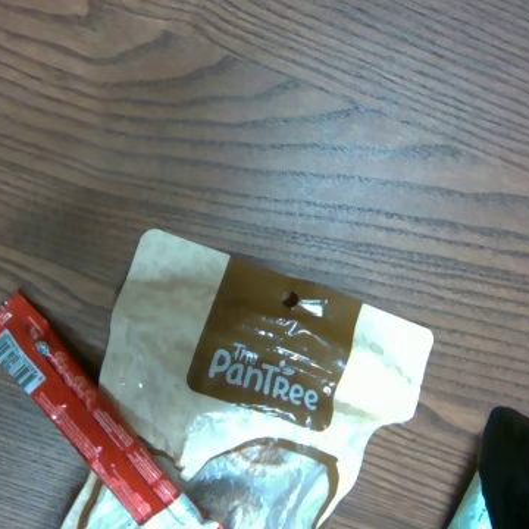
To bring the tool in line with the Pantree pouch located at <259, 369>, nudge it right.
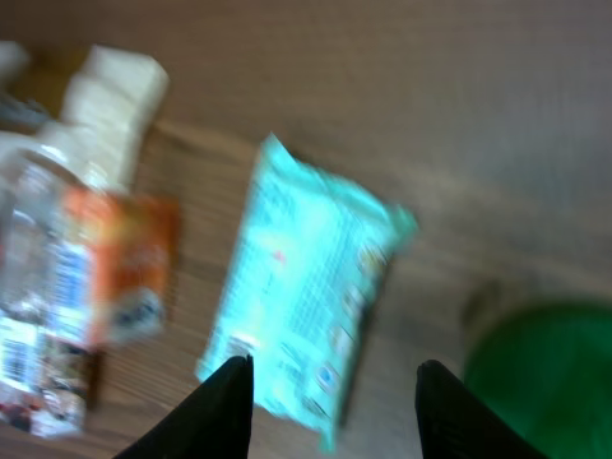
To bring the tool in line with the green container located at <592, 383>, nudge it right.
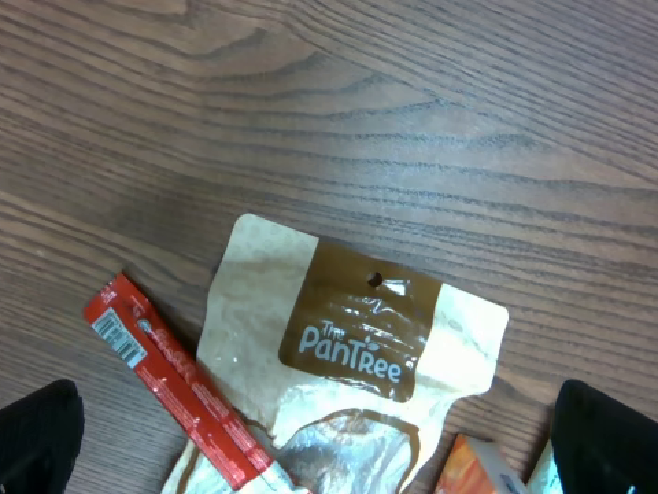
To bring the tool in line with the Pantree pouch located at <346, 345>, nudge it right.
